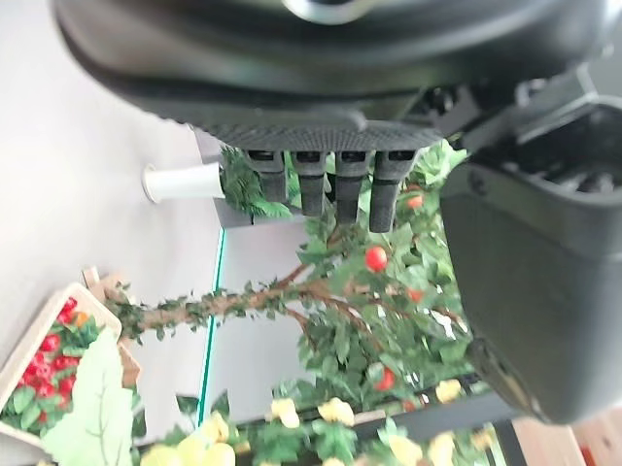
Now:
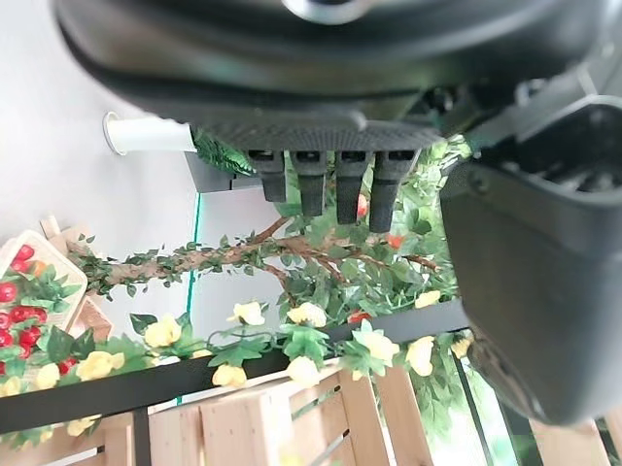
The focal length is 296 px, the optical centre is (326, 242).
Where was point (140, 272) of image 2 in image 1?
[170, 318]
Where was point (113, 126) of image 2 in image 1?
[150, 177]
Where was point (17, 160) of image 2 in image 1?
[67, 218]
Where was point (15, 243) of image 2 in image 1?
[61, 296]
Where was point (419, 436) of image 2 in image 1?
out of view
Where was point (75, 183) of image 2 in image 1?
[115, 233]
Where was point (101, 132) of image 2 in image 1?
[139, 183]
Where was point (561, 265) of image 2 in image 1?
on the gripper
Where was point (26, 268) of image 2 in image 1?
[70, 319]
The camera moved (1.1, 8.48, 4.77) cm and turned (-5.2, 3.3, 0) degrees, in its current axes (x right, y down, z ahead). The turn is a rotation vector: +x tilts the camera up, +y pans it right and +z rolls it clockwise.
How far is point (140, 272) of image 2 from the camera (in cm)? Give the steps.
In image 1: (170, 318)
Lens distortion: small
Corrected for the turn = (170, 318) rotated by (5.2, -3.3, 0) degrees = (151, 292)
Disparity in y = 292 - 272 = 20 px
Pixels from centre = 292 - 242 = 50 px
Depth = (focal length × move down - pixels from centre × move ahead) / disparity = (296 × 8.48 - 50 × 4.77) / 20 = (2510.08 - 238.5) / 20 = 2271.58 / 20 = 113.6 cm
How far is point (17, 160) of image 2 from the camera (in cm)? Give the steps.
In image 1: (67, 218)
Lens distortion: small
Corrected for the turn = (67, 218) rotated by (5.2, -3.3, 0) degrees = (32, 189)
Disparity in y = 189 - 160 = 29 px
Pixels from centre = 189 - 242 = -53 px
Depth = (focal length × move down - pixels from centre × move ahead) / disparity = (296 × 8.48 - (-53) × 4.77) / 29 = (2510.08 - (-252.81)) / 29 = 2762.89 / 29 = 95.3 cm
